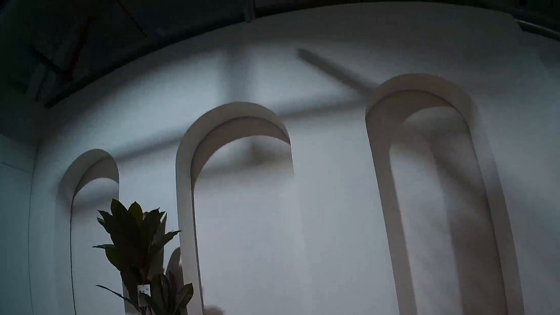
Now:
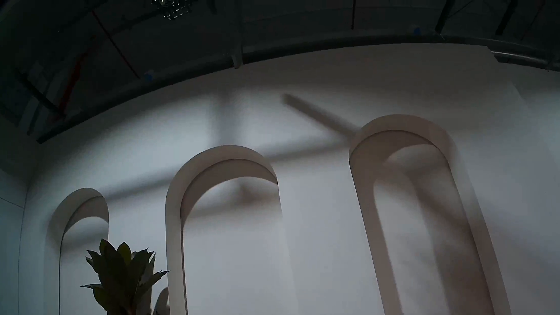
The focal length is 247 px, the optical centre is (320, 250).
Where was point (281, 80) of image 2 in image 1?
[295, 34]
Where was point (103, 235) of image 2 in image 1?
[114, 195]
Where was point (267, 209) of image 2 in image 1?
[279, 170]
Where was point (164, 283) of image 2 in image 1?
[176, 243]
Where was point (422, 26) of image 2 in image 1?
out of view
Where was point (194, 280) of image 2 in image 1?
[206, 240]
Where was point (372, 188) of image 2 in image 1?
[388, 151]
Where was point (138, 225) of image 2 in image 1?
[148, 186]
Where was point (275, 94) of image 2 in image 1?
[288, 49]
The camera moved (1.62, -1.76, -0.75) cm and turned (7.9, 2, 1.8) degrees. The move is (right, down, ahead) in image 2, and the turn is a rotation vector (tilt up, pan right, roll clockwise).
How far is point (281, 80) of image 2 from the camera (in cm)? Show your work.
In image 1: (295, 34)
Lens distortion: too large to triangulate
Depth by eye ≈ 186.7 cm
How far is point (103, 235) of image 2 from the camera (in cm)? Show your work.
In image 1: (114, 195)
Lens distortion: too large to triangulate
Depth by eye ≈ 178.4 cm
